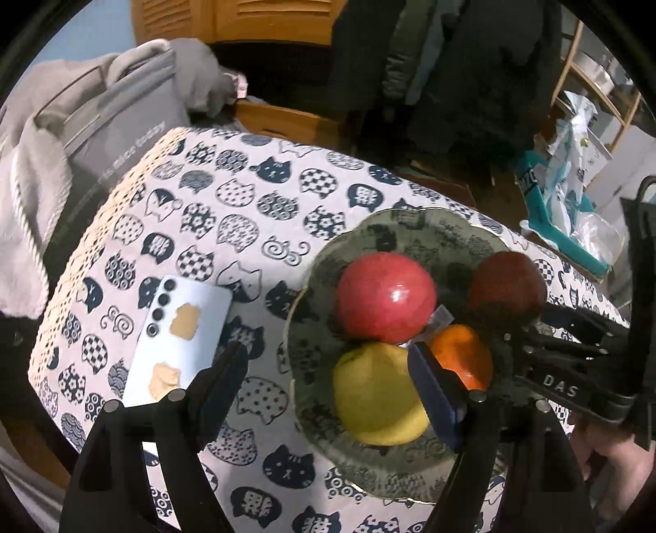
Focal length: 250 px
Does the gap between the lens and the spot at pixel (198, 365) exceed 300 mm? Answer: no
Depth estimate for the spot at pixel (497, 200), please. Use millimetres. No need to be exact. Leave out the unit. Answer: 499
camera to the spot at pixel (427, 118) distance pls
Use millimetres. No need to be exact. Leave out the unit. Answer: 356
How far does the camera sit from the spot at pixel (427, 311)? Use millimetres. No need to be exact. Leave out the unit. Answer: 165
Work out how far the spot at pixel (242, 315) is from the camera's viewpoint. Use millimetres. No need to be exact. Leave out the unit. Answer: 207
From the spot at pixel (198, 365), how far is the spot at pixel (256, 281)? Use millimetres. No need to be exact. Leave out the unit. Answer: 90
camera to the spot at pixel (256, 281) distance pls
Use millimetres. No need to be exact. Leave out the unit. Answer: 220
